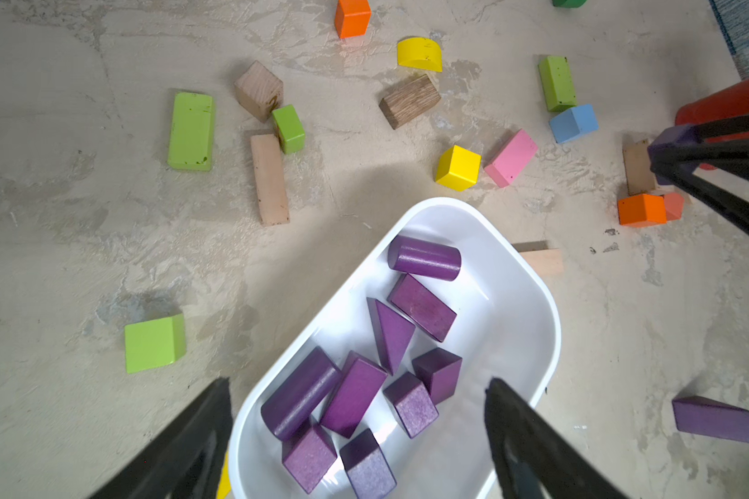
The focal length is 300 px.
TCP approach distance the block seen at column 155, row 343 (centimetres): 9
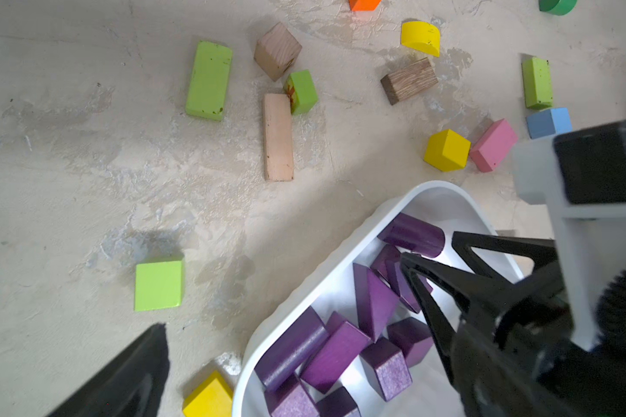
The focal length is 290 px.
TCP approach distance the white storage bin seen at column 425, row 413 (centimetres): 7
